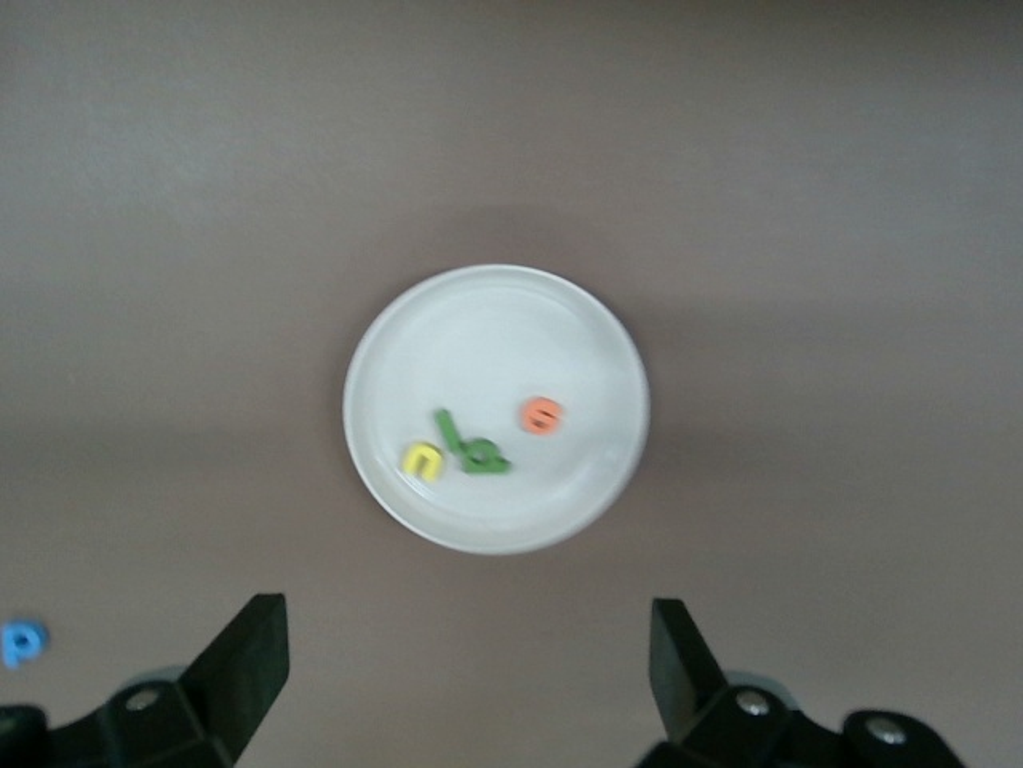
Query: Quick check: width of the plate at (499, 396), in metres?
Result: about 0.200 metres
